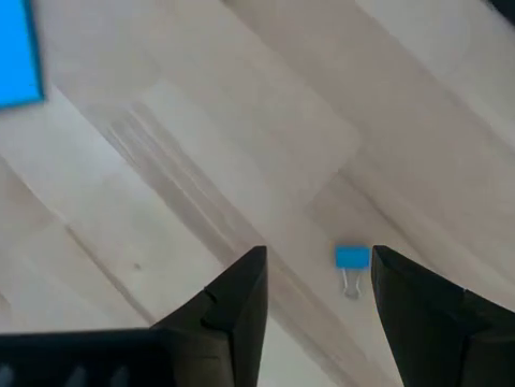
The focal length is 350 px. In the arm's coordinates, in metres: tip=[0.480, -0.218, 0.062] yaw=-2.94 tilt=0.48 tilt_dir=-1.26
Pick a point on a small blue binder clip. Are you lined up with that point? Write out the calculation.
Small blue binder clip: at (351, 258)
Where the gripper would land: (317, 252)
Gap right in the picture ~ 0.016 m
Gap up in the picture ~ -0.003 m
Picture right, in the arm's axes = (cos(yaw), sin(yaw)) = (cos(-2.94), sin(-2.94)) = (-0.980, -0.200)
Picture up, in the arm's axes = (-sin(yaw), cos(yaw)) = (0.200, -0.980)
Move = gap right * picture right + gap up * picture up = 0.016 * (-0.980, -0.200) + (-0.003) * (0.200, -0.980) = (-0.016, 0.000) m
Target = tip + move = (0.480, -0.218) + (-0.016, 0.000) = (0.464, -0.218) m
Length of the move = sqrt((-0.016)**2 + 0.000**2) = 0.016 m
Lined up (within 0.02 m)? 0.016 < 0.02, so yes
